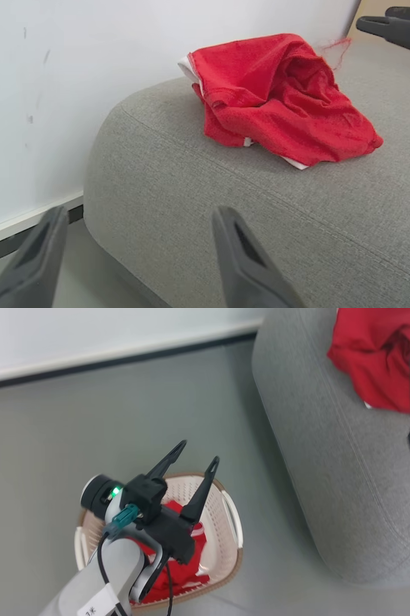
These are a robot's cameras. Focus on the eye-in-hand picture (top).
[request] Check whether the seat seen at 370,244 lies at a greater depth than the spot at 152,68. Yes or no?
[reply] No
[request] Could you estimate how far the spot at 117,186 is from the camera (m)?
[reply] I'd estimate 0.487 m.
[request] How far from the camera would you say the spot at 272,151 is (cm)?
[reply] I'd estimate 40.4 cm.
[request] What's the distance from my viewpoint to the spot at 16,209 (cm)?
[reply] 59.1 cm or so.
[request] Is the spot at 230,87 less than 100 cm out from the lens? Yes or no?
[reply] Yes
